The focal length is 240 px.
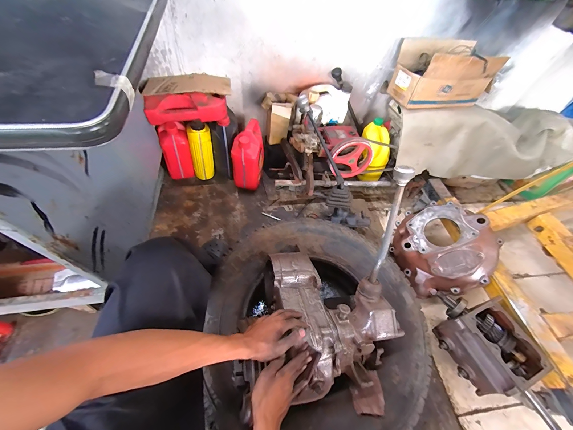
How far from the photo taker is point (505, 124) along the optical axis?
3.597ft

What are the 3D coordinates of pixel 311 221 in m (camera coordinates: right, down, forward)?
(0.095, 0.025, 0.912)

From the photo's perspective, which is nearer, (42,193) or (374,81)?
(42,193)

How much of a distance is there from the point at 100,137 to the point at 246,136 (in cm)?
77.4

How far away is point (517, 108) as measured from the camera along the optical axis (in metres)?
1.321

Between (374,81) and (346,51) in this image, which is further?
(374,81)

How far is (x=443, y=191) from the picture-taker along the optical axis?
1.098 metres

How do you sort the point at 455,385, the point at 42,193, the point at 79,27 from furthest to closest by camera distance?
the point at 455,385
the point at 42,193
the point at 79,27

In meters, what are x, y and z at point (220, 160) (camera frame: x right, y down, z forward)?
(-0.306, -0.255, 1.128)

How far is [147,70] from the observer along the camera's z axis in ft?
3.005

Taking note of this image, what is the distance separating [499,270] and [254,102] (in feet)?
3.959

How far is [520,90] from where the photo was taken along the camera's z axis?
1245 mm

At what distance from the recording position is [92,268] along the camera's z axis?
0.524 metres

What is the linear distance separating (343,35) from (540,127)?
3.555ft

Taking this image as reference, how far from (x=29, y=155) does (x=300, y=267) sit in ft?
2.000

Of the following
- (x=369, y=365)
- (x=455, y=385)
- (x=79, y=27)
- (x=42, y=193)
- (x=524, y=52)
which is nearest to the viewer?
(x=79, y=27)

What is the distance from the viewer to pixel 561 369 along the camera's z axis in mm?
713

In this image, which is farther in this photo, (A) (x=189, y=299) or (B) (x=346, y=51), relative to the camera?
(B) (x=346, y=51)

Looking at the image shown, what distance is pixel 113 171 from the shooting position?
626mm

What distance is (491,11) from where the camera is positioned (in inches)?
35.82

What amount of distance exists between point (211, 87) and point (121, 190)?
0.516 metres

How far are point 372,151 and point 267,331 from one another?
2.743ft

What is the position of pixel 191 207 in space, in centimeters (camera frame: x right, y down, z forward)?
(-45.2, -3.7, 114.3)
